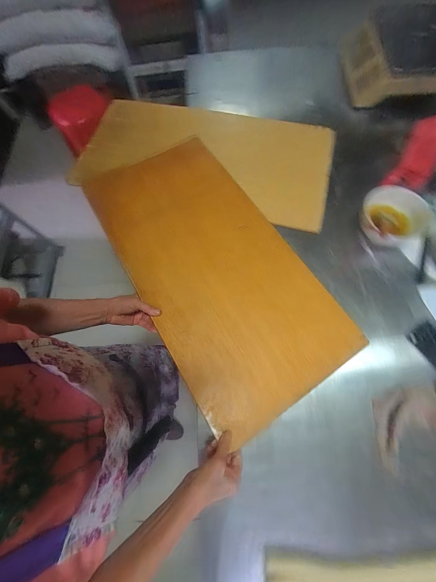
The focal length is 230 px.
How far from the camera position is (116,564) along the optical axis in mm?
307

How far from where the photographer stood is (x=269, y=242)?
63.6 cm

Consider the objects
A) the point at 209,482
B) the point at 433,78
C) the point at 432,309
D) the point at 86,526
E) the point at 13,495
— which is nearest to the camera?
the point at 13,495

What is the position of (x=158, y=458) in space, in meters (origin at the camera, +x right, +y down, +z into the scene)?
(-0.297, 0.842, 1.174)

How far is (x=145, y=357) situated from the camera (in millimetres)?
633

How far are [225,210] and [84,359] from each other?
52.3 centimetres

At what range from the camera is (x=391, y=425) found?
1.613ft

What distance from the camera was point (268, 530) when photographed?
1.476 ft

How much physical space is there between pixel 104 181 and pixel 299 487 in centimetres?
94.6

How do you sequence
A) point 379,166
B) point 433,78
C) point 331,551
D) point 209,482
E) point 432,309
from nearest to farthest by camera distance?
point 209,482 → point 331,551 → point 432,309 → point 379,166 → point 433,78

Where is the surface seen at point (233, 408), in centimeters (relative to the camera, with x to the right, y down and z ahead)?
(3.1, 23.3, 46.2)

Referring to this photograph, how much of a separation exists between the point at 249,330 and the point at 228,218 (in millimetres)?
319

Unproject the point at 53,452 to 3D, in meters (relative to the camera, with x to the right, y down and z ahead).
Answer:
(-0.155, 0.152, 0.219)

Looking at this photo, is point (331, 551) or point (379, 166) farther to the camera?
point (379, 166)

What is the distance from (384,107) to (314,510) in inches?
52.91

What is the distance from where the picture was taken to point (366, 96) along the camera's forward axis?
34.31 inches

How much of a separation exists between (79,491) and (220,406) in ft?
0.915

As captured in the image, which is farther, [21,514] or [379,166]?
[379,166]

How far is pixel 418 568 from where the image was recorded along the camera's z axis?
0.415m

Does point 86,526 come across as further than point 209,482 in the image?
No

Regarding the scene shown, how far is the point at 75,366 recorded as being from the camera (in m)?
0.286

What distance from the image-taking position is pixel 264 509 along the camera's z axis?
463 mm

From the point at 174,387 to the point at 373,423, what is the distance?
1.798 feet
